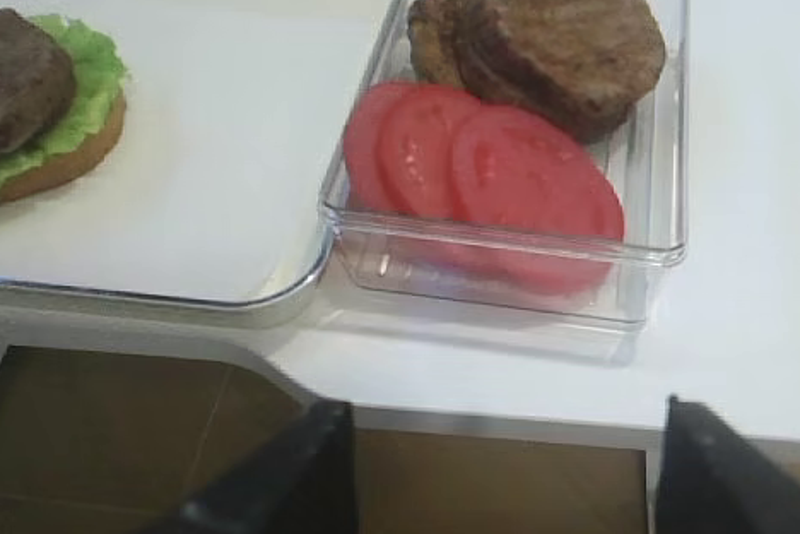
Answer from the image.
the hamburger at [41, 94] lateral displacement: Left 19.0 cm.
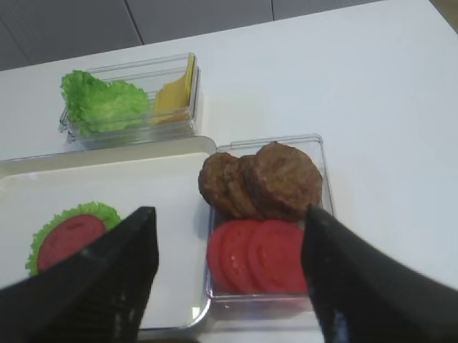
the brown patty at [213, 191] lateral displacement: Left 1.7 cm.
